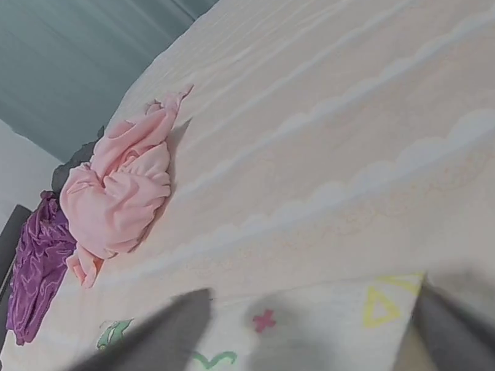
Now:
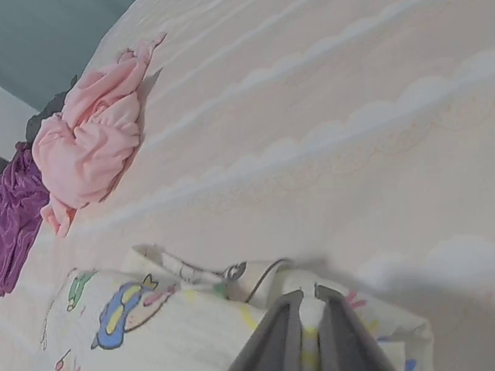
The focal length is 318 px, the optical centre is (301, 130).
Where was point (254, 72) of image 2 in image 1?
[291, 117]
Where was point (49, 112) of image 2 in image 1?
[76, 161]
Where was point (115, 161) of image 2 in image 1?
[146, 211]
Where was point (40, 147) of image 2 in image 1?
[68, 196]
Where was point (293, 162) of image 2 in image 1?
[342, 205]
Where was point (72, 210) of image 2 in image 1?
[99, 261]
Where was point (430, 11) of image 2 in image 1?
[467, 47]
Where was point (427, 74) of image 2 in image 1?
[474, 107]
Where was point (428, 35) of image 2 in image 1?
[470, 69]
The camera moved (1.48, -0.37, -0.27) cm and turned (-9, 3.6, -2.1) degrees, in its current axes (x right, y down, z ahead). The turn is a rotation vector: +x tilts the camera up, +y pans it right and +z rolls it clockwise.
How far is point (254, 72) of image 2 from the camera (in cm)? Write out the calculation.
In image 1: (291, 117)
Lens distortion: small
Without the rotation = (291, 117) rotated by (9, -3.6, 2.1) degrees = (272, 65)
Parallax in x = 272 − 254 = 18 px
Pixels from centre = 272 − 301 = -29 px
Depth = (focal length × move right − pixels from centre × move ahead) / parallax = (318 × 1.48 − (-29) × (-0.27)) / 18 = (470.64 − 7.83) / 18 = 462.81 / 18 = 25.7 cm
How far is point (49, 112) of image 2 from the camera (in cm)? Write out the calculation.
In image 1: (76, 161)
Lens distortion: too large to triangulate
Estimated depth ≈ 51.2 cm
